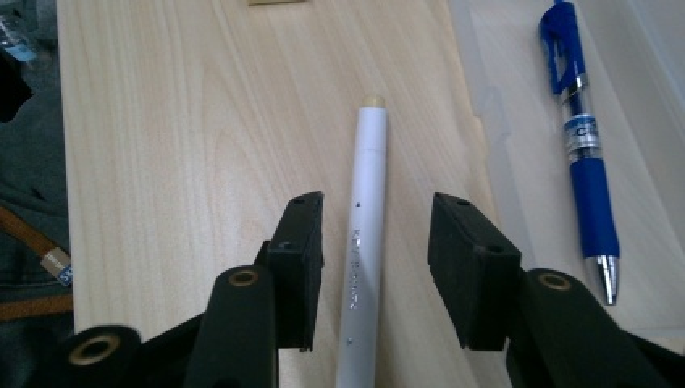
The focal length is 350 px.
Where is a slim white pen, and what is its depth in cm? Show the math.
Pixel: (365, 243)
Edges: (349, 241), (382, 244)
Apparent size = √((382 - 349)² + (244 - 241)²) = 33 px
Actual size ≈ 1.2 cm
Distance from the camera = focal length · actual size / apparent size = 350 · 1.2 / 33 = 12.7 cm
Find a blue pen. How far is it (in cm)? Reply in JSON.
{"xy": [584, 154], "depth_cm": 13.7}
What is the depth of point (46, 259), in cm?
22.6
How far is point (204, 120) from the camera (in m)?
0.16
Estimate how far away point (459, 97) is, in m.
0.16
